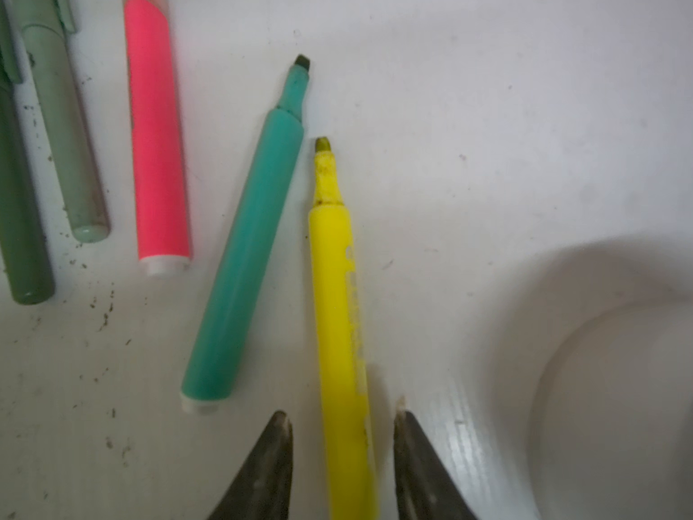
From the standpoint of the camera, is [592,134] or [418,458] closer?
[418,458]

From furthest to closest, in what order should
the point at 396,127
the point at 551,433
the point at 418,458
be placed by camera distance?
the point at 396,127
the point at 551,433
the point at 418,458

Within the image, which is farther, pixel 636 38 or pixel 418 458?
pixel 636 38

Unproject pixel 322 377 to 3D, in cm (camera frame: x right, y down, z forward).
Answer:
(-0.8, 3.6, 9.8)

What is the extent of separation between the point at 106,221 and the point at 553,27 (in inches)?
7.44

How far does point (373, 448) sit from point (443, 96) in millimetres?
125

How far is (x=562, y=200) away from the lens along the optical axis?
112mm

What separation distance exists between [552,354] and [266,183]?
0.12 m

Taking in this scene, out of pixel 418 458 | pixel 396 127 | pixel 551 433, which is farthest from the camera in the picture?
pixel 396 127

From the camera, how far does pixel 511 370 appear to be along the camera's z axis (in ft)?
0.35

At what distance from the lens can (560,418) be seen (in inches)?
3.70

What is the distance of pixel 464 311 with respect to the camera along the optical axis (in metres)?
0.11

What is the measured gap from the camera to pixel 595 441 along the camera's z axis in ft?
0.26

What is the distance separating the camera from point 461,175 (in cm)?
11.4

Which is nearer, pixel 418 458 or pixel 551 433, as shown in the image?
pixel 418 458

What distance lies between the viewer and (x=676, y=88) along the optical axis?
0.12 metres

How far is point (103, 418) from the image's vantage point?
4.14 inches

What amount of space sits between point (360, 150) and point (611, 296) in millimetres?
103

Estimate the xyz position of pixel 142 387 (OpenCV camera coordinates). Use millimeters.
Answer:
(-72, 42, 106)

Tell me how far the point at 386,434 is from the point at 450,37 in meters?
0.14

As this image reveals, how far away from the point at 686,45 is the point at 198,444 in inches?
9.18

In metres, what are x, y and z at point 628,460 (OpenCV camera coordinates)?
(0.065, 0.043, 0.069)

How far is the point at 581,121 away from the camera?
116 mm
